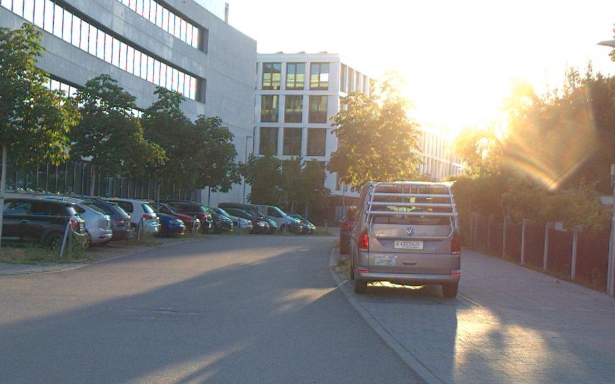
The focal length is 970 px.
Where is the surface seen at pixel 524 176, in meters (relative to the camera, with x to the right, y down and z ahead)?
(6.66, -0.45, 30.57)

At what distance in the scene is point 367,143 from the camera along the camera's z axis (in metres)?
23.0

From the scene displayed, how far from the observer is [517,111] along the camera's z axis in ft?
122

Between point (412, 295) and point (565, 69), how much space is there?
21189 mm

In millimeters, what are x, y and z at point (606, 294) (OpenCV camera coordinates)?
(5719, 1878, 19158)

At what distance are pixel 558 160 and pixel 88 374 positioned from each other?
98.8 ft

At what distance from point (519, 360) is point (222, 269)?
43.1 feet

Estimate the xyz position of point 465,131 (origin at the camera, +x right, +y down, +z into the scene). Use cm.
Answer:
(569, -209, 3585)

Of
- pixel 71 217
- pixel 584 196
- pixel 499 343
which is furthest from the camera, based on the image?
pixel 584 196

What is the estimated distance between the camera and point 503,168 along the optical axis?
37.2 metres

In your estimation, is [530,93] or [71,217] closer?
[71,217]

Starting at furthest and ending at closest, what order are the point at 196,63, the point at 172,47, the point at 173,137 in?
the point at 196,63 > the point at 172,47 > the point at 173,137

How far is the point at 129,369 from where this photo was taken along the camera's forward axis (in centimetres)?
897

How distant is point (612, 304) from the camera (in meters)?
17.4

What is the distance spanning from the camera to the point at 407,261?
669 inches

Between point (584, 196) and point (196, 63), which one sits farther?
point (196, 63)

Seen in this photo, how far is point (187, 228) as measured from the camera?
1640 inches

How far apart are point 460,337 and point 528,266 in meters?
14.9

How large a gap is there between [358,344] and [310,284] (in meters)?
8.27

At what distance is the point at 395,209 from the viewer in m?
17.0

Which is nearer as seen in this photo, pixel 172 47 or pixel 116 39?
pixel 116 39

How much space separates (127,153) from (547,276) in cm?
1536

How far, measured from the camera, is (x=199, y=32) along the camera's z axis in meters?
69.7
